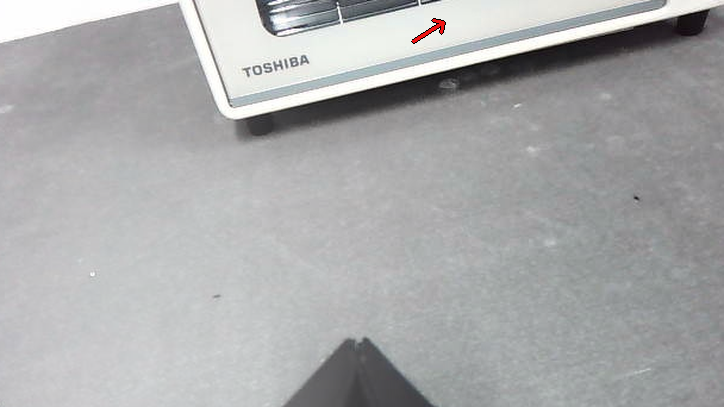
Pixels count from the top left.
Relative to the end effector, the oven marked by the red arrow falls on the right.
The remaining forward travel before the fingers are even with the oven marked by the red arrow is 0.269 m.
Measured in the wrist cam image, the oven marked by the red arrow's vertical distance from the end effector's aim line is 0.084 m up.
